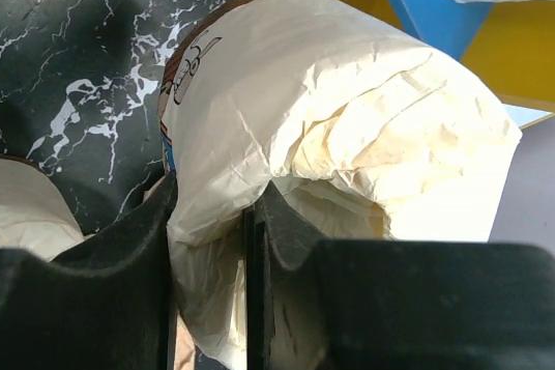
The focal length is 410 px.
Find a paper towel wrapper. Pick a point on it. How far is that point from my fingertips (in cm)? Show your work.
Where the fingertips would meet: at (218, 178), depth ≈ 14.9 cm
Paper towel wrapper: at (292, 89), depth ≈ 10.0 cm
Forward = object depth − fingertip depth = 10.0 − 14.9 = -4.9 cm
Right of the fingertips ≈ 2.1 cm
Down from the fingertips ≈ -2.7 cm
Straight-line distance = √(forward² + right² + down²) = √((-4.9)² + 2.1² + (-2.7)²) = 6.0 cm
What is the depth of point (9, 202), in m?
0.211
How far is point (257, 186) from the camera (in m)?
0.102
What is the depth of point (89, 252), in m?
0.074
